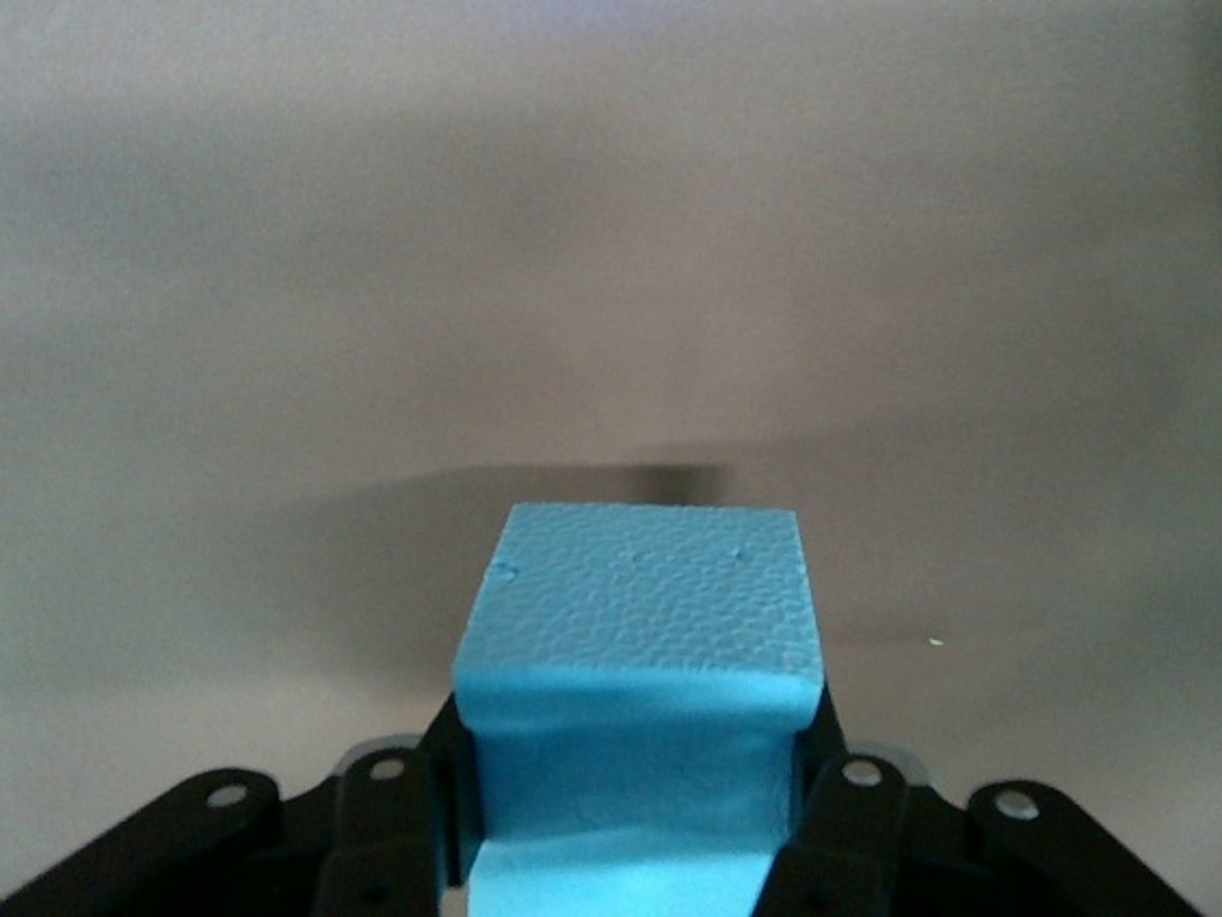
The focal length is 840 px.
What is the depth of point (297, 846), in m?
0.105
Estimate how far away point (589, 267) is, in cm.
18.3
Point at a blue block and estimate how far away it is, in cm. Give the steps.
Pixel: (641, 656)
Endpoints: (461, 710), (814, 710)
Apparent size = 814 − 461 = 353 px
True size ≈ 5.5 cm
Distance = focal length × true size ÷ apparent size = 840 × 5.5 ÷ 353 = 13.1 cm
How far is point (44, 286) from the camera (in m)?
0.178
